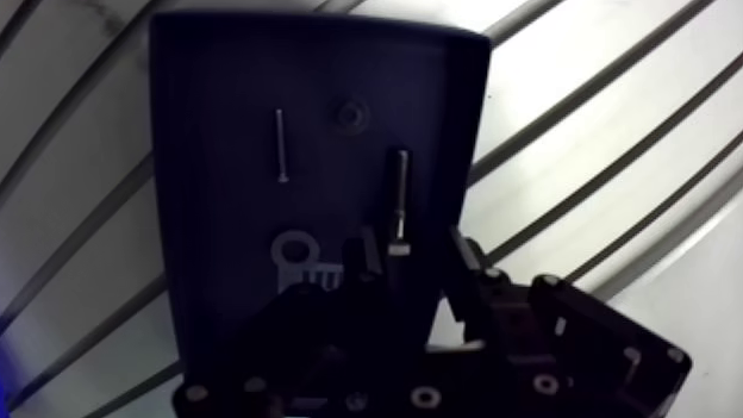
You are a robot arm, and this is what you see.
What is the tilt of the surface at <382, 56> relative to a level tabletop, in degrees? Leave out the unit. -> 2
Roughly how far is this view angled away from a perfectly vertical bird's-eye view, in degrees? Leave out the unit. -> 28
